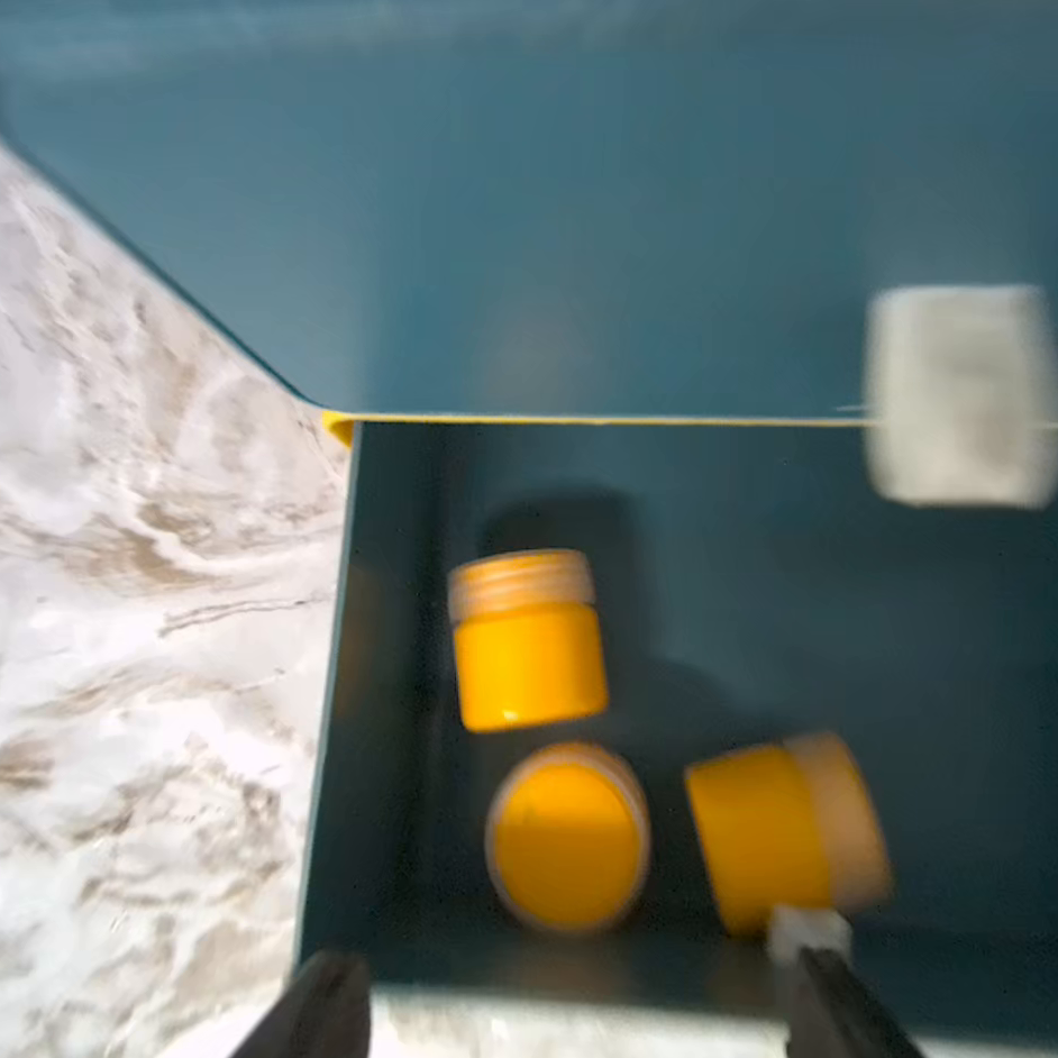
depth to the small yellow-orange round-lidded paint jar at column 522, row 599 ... 6.5 inches
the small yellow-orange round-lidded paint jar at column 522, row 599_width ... 1.3 inches
